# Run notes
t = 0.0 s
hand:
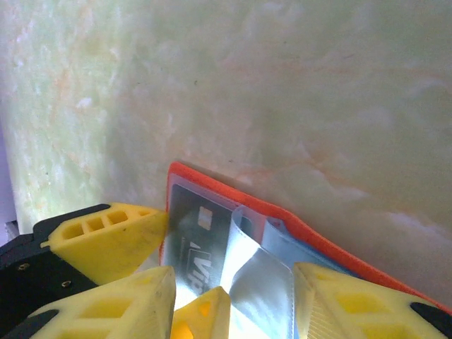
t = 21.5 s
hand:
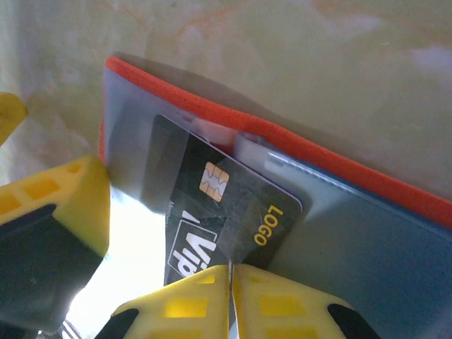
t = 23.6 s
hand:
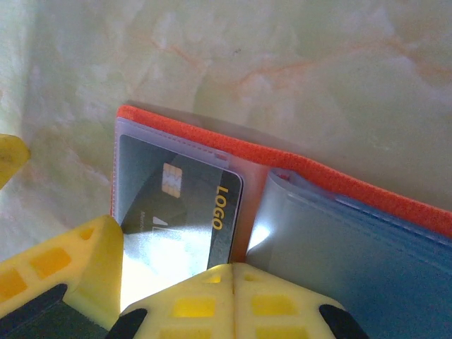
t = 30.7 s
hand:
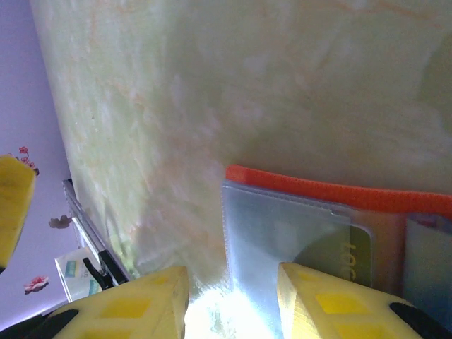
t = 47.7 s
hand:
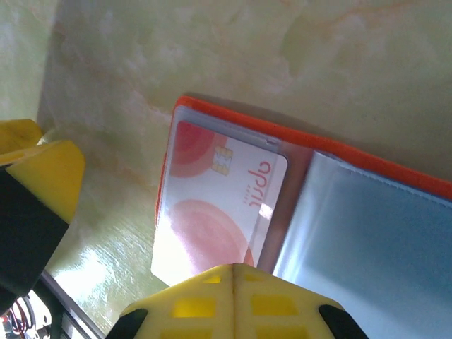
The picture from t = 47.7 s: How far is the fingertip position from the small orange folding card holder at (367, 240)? 1.9 inches.
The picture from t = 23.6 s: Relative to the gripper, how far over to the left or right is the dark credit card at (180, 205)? Left by 0.8 inches.
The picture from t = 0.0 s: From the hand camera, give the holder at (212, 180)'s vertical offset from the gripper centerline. Up by 0.3 inches.
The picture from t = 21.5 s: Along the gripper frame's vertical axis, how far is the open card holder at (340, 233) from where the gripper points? Up by 1.1 inches.
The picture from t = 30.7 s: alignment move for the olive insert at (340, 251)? Right by 1.2 inches, up by 0.6 inches.
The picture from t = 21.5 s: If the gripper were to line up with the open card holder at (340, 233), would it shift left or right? Right.
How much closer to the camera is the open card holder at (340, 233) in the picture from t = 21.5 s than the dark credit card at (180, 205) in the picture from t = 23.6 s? 1.2 inches.
